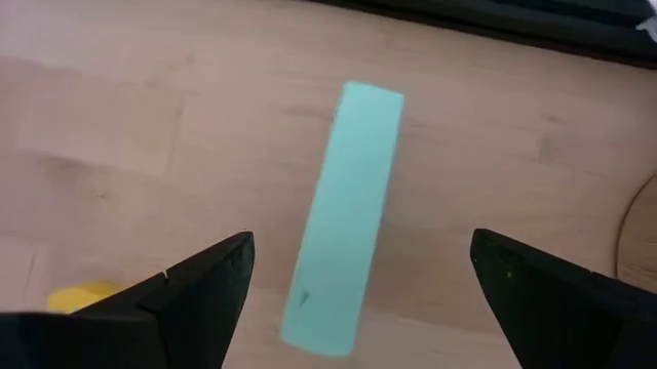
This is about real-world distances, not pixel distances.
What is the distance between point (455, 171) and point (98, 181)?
0.190 m

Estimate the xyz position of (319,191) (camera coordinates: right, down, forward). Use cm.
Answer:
(-0.4, 0.2, 13.0)

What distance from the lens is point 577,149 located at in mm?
174

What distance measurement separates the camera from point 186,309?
0.216ft

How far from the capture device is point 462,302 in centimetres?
16.9

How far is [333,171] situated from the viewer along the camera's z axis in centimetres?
13.2

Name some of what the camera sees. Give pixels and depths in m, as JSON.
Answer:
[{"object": "mint stapler", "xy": [344, 214], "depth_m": 0.128}]

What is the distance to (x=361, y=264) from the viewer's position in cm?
12.3

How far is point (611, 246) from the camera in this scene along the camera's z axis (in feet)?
0.557

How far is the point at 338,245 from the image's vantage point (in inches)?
4.92

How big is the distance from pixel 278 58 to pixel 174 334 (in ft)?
0.501

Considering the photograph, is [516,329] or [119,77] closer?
[516,329]

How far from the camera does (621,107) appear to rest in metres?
0.175

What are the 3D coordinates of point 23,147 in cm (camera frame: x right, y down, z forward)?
(-16.6, -2.2, 17.8)

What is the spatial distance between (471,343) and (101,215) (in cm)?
20.4

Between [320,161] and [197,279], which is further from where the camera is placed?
[320,161]

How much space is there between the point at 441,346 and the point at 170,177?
166mm
